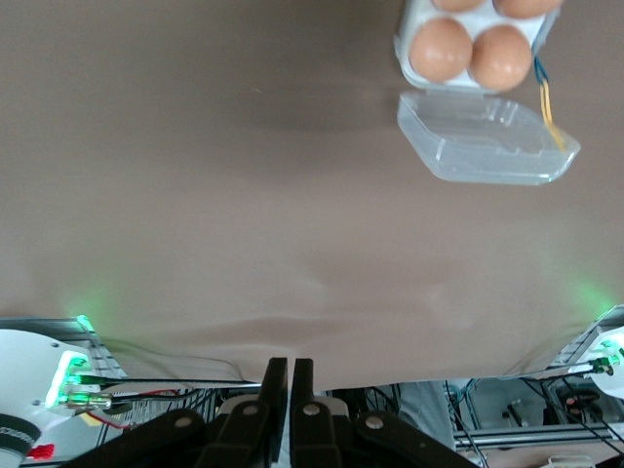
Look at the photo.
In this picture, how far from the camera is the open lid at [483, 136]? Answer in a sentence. From the viewpoint of this photo, the open lid at [483, 136] is 11 inches away.
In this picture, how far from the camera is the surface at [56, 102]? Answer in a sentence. From the viewpoint of this photo, the surface at [56, 102] is 12 inches away.
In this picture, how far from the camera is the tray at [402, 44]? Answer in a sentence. From the viewpoint of this photo, the tray at [402, 44] is 11 inches away.
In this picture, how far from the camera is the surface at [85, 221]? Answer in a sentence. From the viewpoint of this photo, the surface at [85, 221] is 16 inches away.
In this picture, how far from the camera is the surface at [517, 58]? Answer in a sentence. From the viewpoint of this photo, the surface at [517, 58] is 10 inches away.
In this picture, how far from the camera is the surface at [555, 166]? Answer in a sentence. From the viewpoint of this photo, the surface at [555, 166] is 11 inches away.
